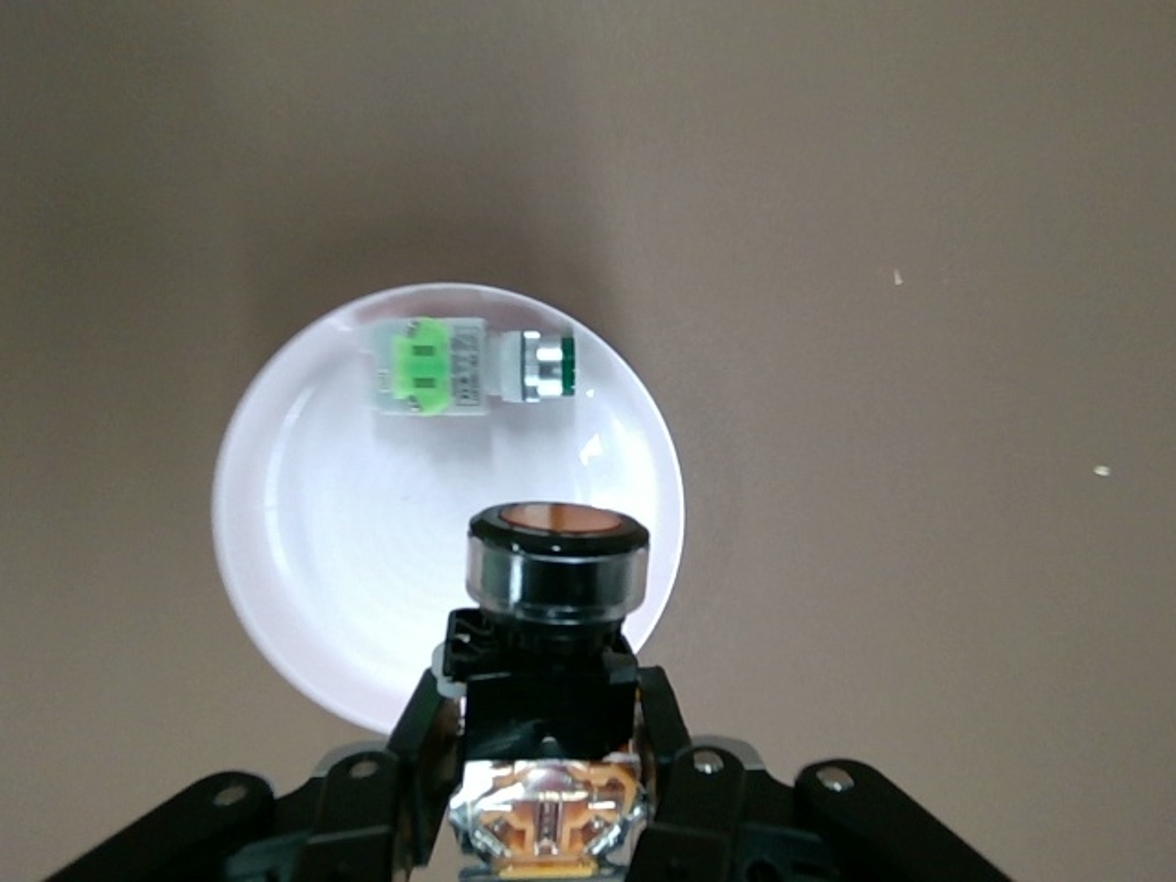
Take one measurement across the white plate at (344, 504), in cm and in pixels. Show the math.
Physical size ≈ 18.6 cm
Edge pixels: (221, 566), (660, 418)
Size in the image = √((660 - 221)² + (566 - 418)²) = 463 px
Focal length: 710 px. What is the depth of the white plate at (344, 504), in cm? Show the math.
Distance = focal length · physical size / size in the image = 710 · 18.6 / 463 = 28.5 cm
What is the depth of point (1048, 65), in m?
0.297
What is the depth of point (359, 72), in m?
0.283
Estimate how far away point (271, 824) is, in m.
0.108
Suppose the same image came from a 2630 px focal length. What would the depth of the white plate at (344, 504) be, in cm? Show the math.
Distance = focal length · physical size / size in the image = 2630 · 18.6 / 463 = 105.7 cm
